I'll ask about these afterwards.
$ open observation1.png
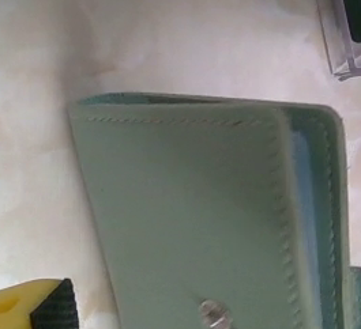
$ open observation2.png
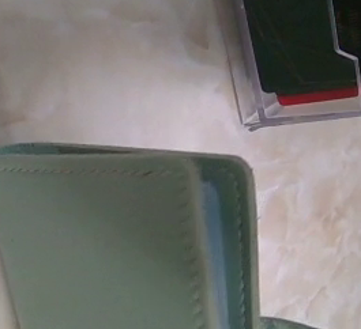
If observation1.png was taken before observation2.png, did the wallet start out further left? No.
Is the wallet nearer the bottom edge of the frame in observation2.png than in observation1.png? Yes.
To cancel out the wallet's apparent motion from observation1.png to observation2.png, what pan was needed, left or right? Left.
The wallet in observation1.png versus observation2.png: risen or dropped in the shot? Risen.
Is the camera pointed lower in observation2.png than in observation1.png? No.
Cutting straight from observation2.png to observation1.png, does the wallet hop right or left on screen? Right.
